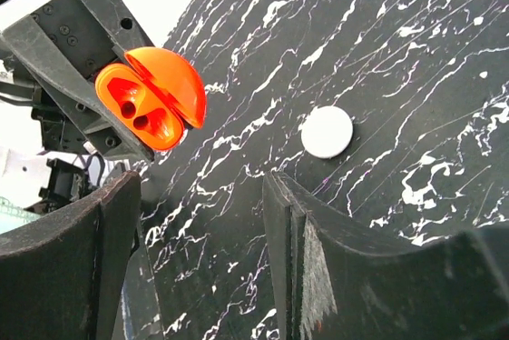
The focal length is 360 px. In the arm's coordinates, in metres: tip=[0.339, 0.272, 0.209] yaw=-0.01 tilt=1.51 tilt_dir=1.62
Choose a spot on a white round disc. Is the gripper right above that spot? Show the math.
White round disc: pixel (327, 128)
Spot straight below the gripper: (396, 261)
Gap right in the picture ~ -0.021 m
Gap up in the picture ~ 0.122 m
Picture right, in the arm's axes = (cos(yaw), sin(yaw)) = (cos(-0.01), sin(-0.01)) = (1.000, -0.010)
Picture up, in the arm's axes = (-sin(yaw), cos(yaw)) = (0.010, 1.000)
Move = gap right * picture right + gap up * picture up = -0.021 * (1.000, -0.010) + 0.122 * (0.010, 1.000) = (-0.020, 0.122) m
New position = tip + move = (0.339, 0.272) + (-0.020, 0.122) = (0.319, 0.394) m
Distance to move = sqrt((-0.020)**2 + 0.122**2) = 0.124 m
Lined up (within 0.02 m)? 0.124 >= 0.02, so no
